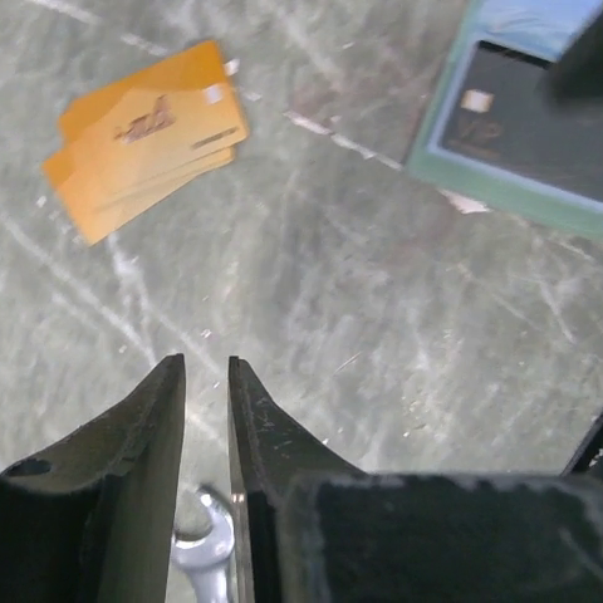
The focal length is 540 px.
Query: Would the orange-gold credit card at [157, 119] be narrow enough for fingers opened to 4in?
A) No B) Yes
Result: B
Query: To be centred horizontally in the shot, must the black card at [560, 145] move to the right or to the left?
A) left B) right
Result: A
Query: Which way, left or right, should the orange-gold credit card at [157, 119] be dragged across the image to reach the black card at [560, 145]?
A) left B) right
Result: B
